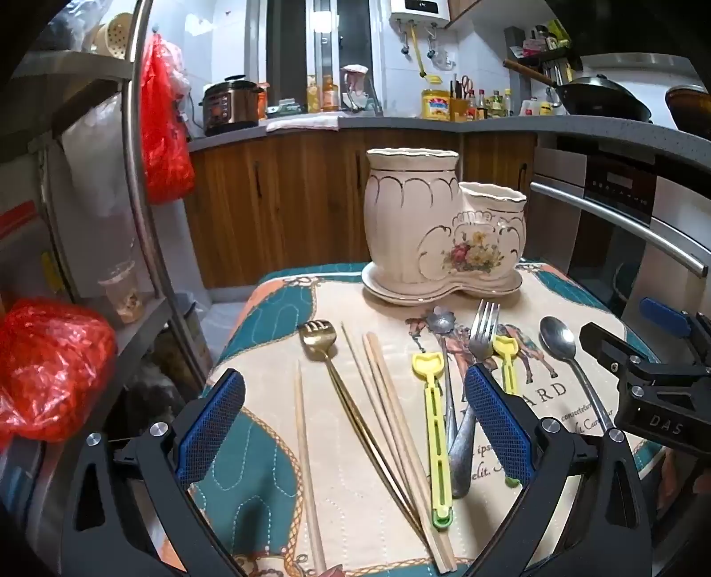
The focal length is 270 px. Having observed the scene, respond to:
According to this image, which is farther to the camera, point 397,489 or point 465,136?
point 465,136

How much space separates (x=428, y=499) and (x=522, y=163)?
2.623ft

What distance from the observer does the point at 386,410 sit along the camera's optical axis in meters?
0.168

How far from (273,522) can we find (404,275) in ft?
0.718

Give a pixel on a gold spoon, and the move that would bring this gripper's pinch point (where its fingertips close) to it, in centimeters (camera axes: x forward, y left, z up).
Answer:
[317, 340], offset (8.7, 3.1, -0.3)

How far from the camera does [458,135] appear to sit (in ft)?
3.059

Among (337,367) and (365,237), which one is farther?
(365,237)

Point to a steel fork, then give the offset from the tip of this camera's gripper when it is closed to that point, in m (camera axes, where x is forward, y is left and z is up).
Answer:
(483,329), offset (0.101, -0.118, 0.002)

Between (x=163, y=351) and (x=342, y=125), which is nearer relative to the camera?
(x=163, y=351)

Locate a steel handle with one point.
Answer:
(622, 222)

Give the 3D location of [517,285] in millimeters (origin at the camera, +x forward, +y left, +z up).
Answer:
(262, -175, 9)

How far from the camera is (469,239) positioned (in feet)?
0.768

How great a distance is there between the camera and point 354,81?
3.484 feet

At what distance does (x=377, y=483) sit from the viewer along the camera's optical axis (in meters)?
0.123

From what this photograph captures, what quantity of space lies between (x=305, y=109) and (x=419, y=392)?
1656mm

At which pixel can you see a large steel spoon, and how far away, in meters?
(558, 340), 0.195 meters

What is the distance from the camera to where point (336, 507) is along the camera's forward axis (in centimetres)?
11.1

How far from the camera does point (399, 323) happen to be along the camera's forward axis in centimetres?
25.3

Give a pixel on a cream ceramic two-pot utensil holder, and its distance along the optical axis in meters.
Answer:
(445,231), 0.219 meters

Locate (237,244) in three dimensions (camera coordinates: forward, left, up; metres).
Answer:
(1.107, 0.519, 0.216)

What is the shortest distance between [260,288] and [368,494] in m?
0.268

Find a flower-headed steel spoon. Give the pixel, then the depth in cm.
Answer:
(440,321), 24.5 cm

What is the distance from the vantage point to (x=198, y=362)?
501 millimetres
